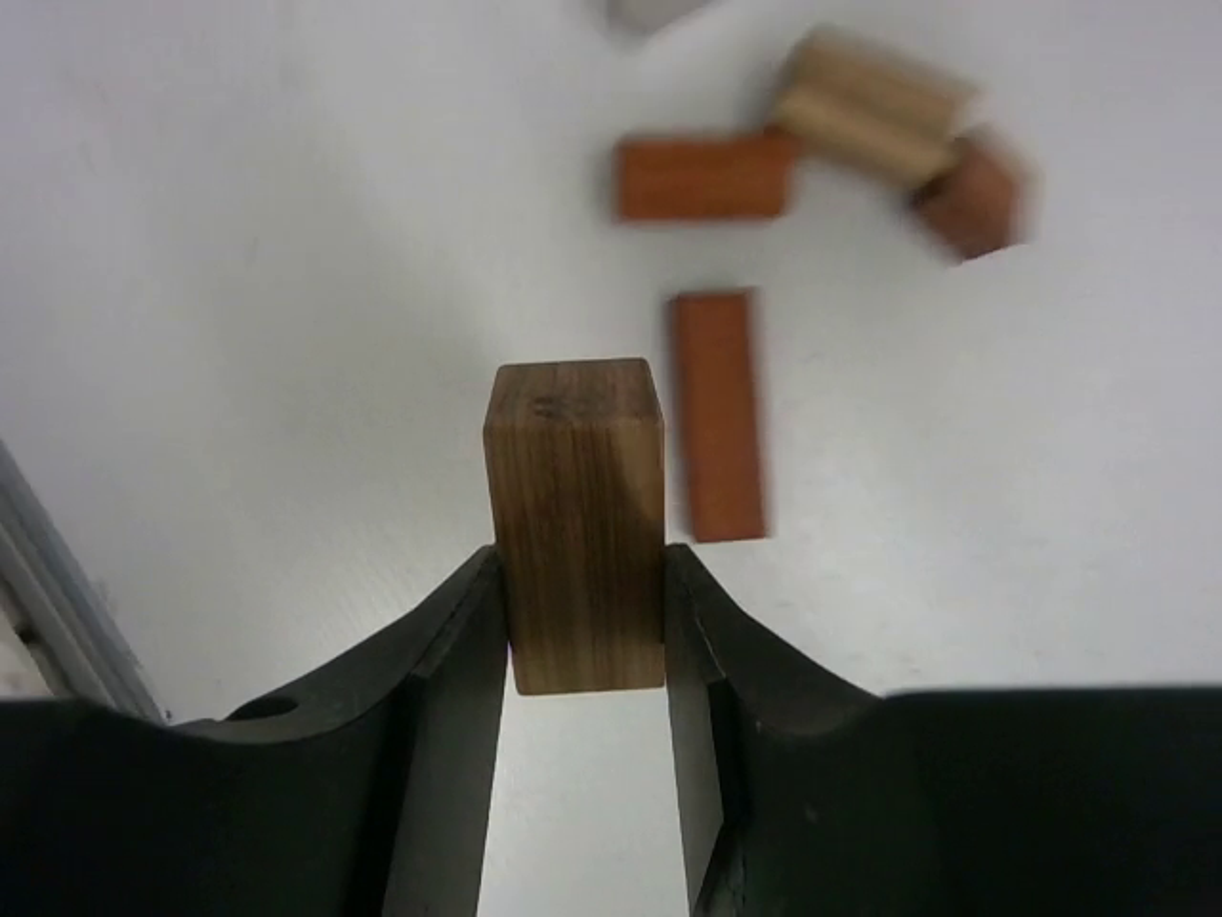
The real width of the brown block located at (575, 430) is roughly 3.0cm.
